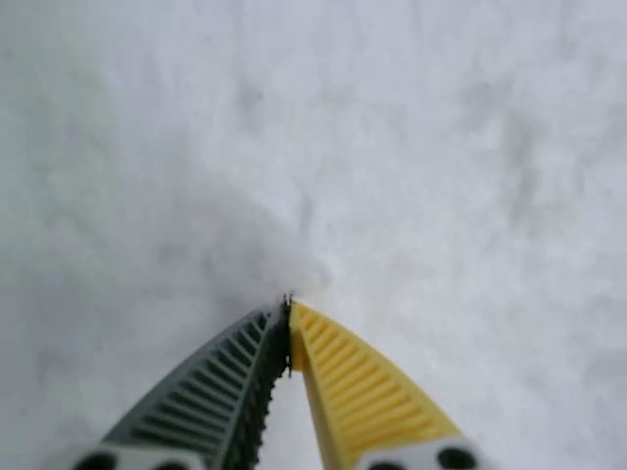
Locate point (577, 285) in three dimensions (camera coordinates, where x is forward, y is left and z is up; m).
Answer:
(0.124, -0.073, -0.013)

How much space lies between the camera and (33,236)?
5.30 inches

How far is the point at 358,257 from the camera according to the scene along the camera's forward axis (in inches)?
5.01

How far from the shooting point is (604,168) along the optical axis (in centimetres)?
11.6

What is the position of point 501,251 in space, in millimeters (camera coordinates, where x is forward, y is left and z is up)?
(123, -52, -4)

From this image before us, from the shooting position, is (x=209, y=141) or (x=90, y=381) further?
(x=90, y=381)

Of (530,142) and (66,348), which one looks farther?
(66,348)

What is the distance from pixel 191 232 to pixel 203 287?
0.017 meters

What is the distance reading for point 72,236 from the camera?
133mm

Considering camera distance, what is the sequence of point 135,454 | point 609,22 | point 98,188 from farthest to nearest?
1. point 98,188
2. point 609,22
3. point 135,454

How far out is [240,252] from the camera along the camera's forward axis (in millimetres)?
130

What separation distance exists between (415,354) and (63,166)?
0.117m

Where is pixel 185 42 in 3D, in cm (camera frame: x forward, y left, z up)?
(11.8, 3.4, 5.2)

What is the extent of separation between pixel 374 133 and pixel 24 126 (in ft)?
0.327

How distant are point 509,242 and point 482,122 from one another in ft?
0.110

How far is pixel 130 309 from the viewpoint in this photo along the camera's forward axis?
13.7cm

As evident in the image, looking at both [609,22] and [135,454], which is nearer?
[135,454]

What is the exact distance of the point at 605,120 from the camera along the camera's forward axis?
0.372ft

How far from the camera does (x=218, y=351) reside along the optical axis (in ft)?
0.335

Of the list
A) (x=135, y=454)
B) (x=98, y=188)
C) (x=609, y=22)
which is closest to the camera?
(x=135, y=454)

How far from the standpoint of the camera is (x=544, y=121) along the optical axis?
0.377ft

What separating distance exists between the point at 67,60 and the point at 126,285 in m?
0.066

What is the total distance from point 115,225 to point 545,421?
14.1 cm
